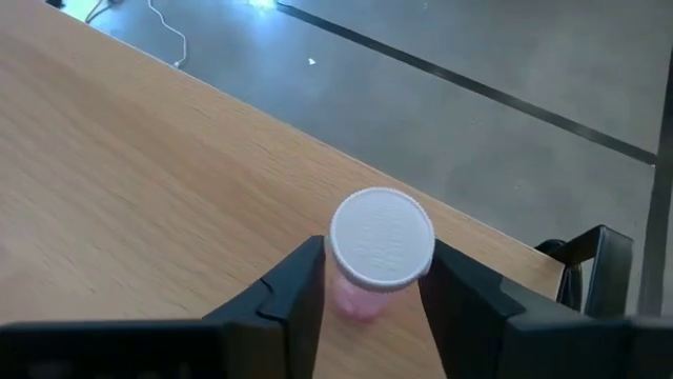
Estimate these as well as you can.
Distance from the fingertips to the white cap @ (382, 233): 0.025 meters.
